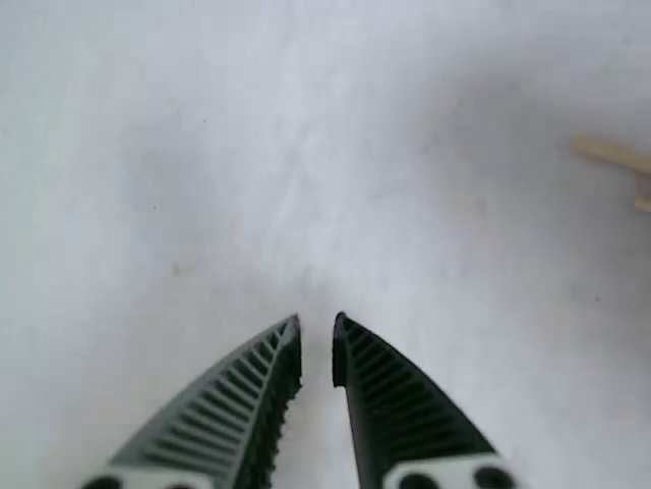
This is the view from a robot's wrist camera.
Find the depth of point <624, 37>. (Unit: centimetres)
15.4 centimetres.

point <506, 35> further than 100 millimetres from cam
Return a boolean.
True

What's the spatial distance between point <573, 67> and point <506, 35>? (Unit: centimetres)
2.6 centimetres.

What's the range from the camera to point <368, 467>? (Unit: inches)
3.3 inches.

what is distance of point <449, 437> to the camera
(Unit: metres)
0.085 metres.

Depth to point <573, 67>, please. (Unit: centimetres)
15.6 centimetres.

